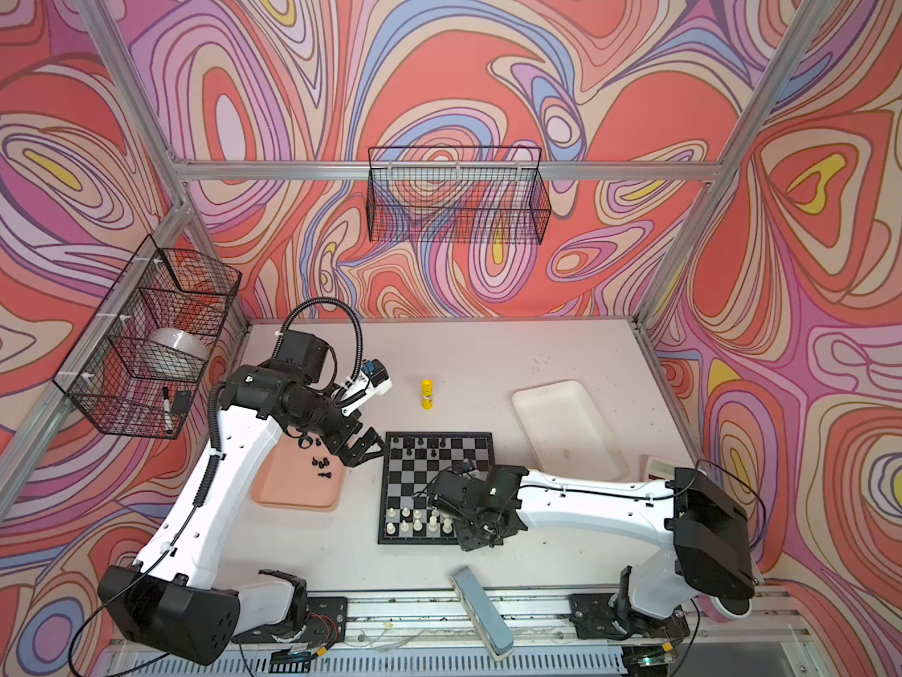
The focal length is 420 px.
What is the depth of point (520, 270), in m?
1.16
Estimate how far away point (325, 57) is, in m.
0.79
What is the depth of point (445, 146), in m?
0.92
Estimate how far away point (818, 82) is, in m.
0.72
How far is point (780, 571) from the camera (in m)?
0.81
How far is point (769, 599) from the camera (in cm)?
78.6
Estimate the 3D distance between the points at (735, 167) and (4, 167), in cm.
130.0
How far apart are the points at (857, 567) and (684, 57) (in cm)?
92.3
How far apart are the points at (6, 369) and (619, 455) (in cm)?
107.8
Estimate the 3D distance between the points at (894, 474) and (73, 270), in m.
1.28
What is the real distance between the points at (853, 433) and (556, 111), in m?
0.78
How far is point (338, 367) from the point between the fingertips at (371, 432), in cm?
15.7
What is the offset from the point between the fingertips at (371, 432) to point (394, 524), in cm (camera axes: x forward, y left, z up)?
10.5, -3.2, -20.1
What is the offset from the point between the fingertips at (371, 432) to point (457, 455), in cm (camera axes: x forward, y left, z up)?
22.4, -16.7, -9.1
